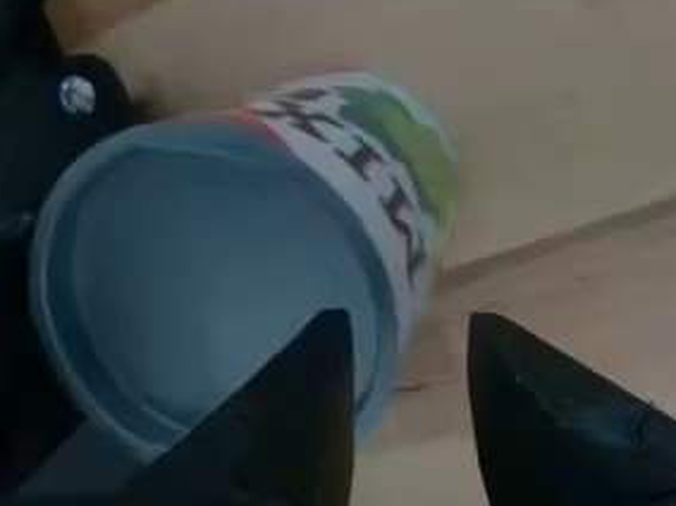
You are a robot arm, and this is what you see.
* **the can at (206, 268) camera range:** 13.3 centimetres.
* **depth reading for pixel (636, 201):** 18.6 centimetres.
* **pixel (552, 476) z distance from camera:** 7.5 centimetres.
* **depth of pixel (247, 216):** 12.8 centimetres.
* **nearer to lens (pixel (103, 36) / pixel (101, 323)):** Pixel (101, 323).
